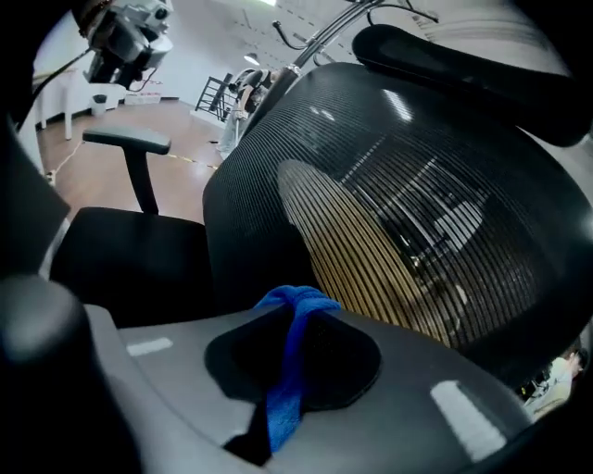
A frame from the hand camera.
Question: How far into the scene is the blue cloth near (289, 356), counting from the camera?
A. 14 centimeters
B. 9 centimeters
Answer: B.

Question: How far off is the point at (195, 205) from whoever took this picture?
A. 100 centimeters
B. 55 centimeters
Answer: A.

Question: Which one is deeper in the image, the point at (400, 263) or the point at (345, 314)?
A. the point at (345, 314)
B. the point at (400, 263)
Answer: B.

